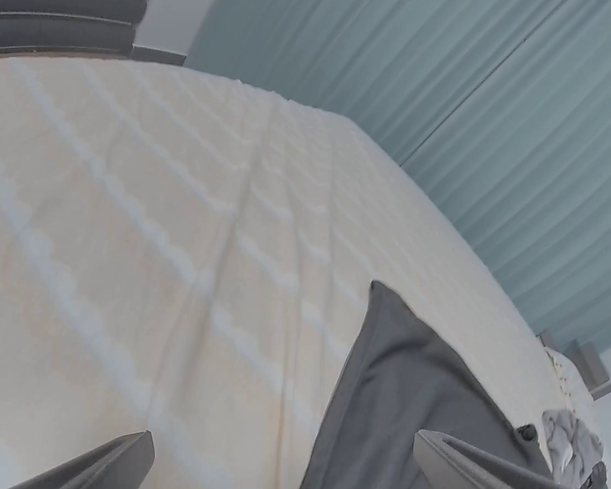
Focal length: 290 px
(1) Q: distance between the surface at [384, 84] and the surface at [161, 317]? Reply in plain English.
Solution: That's roughly 1.771 m.
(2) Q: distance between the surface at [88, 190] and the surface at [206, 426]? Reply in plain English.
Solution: That's roughly 0.182 m.
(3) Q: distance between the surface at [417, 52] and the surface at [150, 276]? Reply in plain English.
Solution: That's roughly 1.808 m.
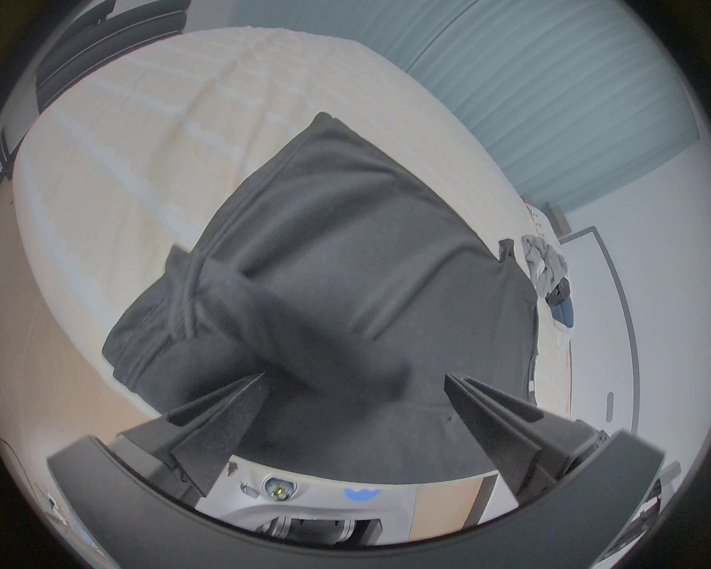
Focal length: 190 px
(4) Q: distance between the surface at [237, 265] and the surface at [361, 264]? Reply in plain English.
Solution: That's roughly 0.087 m.
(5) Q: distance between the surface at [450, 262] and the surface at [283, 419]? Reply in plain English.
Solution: That's roughly 0.213 m.
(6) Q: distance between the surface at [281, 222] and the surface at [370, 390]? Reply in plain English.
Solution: That's roughly 0.132 m.
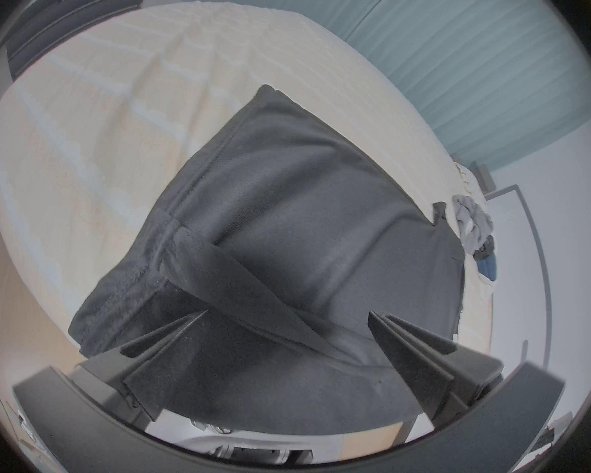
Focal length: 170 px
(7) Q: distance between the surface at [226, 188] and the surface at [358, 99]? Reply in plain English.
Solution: That's roughly 0.376 m.
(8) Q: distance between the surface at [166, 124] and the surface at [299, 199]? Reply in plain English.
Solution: That's roughly 0.136 m.
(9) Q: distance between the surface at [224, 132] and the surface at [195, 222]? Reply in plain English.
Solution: That's roughly 0.088 m.
